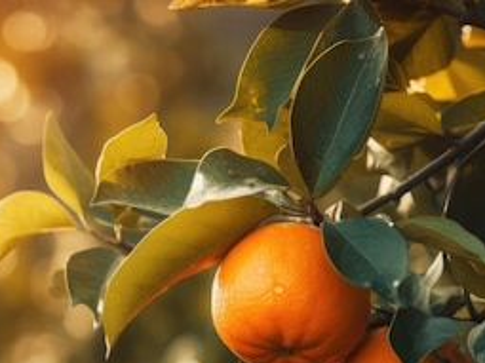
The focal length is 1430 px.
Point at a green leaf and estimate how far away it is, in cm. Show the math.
Location: (175, 255)
Endpoints: (101, 312), (257, 196)
Apparent size = √((257 - 101)² + (312 - 196)²) = 194 px
True size ≈ 8.5 cm
Distance from the camera = focal length × true size / apparent size = 1430 × 8.5 / 194 = 62.7 cm
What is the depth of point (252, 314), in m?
0.628
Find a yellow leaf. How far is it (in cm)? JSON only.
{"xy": [21, 223], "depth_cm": 72.1}
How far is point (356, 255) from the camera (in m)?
0.599
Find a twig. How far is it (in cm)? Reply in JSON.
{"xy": [474, 137], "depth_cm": 65.7}
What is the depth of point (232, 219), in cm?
62.3
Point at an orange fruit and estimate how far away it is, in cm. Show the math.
Location: (286, 303)
Endpoints: (232, 248), (343, 358)
Apparent size = √((343 - 232)² + (358 - 248)²) = 156 px
True size ≈ 6.8 cm
Distance from the camera = focal length × true size / apparent size = 1430 × 6.8 / 156 = 62.3 cm
